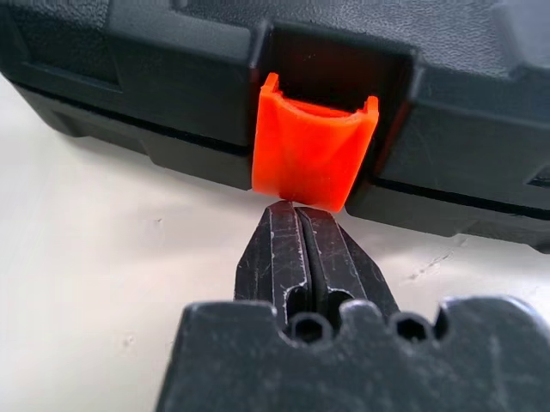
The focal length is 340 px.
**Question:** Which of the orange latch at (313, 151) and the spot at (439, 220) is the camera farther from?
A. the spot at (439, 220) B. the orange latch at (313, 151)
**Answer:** A.

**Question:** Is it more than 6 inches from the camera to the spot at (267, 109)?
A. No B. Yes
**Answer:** A.

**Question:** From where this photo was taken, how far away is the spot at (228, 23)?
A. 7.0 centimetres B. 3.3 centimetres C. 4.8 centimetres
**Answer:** A.

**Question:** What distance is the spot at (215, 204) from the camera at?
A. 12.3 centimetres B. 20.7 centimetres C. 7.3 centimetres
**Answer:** A.

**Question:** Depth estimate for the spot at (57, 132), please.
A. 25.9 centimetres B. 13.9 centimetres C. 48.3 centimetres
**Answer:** B.

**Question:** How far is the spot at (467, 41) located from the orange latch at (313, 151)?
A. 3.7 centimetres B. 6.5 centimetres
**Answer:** A.

